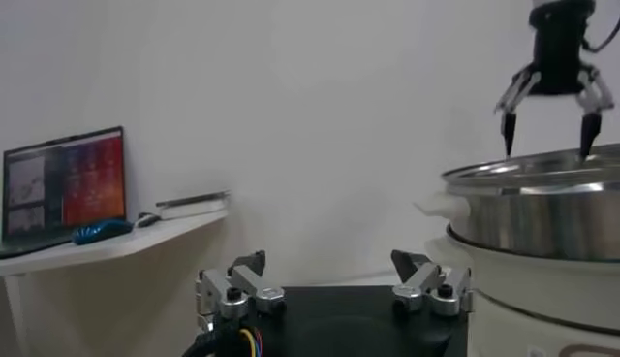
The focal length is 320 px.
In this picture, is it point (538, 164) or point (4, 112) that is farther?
point (4, 112)

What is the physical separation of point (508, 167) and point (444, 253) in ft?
0.609

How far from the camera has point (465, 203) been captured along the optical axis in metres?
0.310

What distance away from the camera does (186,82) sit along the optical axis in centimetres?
74.8

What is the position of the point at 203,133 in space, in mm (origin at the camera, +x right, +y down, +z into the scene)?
(-257, -113, 747)

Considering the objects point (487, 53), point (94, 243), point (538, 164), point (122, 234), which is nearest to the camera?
point (538, 164)

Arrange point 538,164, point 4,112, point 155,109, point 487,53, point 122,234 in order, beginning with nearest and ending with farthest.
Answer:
point 538,164 → point 122,234 → point 487,53 → point 155,109 → point 4,112

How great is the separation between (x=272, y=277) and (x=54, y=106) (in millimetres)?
703

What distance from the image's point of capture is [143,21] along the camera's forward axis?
755 millimetres

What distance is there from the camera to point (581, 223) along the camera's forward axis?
234mm

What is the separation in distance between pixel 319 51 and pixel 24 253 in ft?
2.161

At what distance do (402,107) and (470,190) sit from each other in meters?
0.415

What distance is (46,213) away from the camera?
797mm

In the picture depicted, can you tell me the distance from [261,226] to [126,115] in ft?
1.409

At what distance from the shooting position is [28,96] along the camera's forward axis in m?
0.811

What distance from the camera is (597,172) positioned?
9.03 inches

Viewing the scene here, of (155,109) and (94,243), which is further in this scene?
(155,109)

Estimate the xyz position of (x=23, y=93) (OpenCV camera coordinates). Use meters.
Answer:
(-0.747, -0.226, 0.813)

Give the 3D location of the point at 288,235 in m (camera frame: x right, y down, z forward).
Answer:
(-0.057, 0.123, 0.733)

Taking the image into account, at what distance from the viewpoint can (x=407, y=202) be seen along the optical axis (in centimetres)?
69.4

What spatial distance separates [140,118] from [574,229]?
83.5cm

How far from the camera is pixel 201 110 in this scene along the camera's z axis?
0.745 metres

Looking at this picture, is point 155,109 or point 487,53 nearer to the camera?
point 487,53
